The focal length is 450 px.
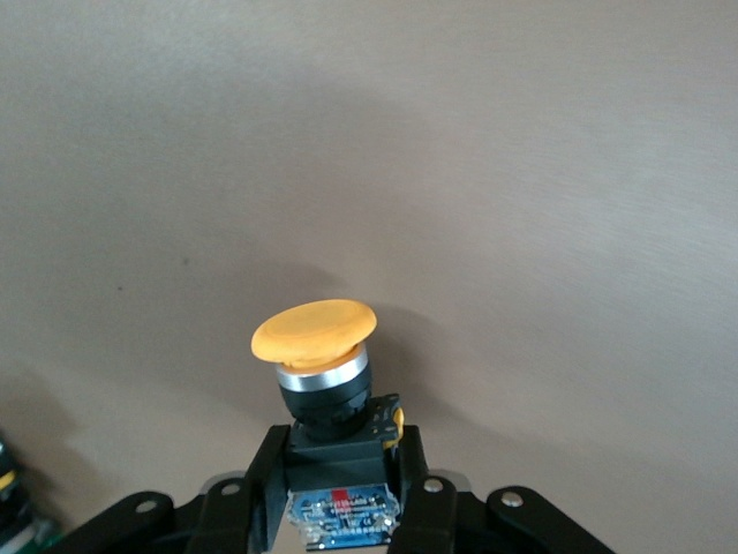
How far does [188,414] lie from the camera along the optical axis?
194 mm

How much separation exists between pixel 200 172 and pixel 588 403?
172 millimetres

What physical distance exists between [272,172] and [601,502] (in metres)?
0.186

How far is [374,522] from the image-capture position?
0.140 metres

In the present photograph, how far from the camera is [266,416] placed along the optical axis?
0.189 m

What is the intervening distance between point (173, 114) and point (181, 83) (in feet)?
0.037

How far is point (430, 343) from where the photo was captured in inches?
6.80

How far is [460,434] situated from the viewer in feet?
0.595

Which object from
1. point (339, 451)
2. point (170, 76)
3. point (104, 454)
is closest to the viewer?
point (339, 451)

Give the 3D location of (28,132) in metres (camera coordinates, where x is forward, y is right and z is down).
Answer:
(0.168, -0.131, -0.057)

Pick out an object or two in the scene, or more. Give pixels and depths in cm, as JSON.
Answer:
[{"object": "orange-capped button", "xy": [317, 346], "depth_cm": 12.6}]

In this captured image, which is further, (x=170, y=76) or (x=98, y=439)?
(x=98, y=439)

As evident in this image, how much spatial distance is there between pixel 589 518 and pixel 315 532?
4.66 inches

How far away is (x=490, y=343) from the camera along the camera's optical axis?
0.170 metres

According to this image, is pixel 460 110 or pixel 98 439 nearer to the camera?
pixel 460 110

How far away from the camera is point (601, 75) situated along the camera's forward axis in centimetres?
14.2

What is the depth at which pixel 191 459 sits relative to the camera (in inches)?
7.86

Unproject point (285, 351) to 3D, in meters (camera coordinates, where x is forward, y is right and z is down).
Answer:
(0.127, -0.025, 0.020)
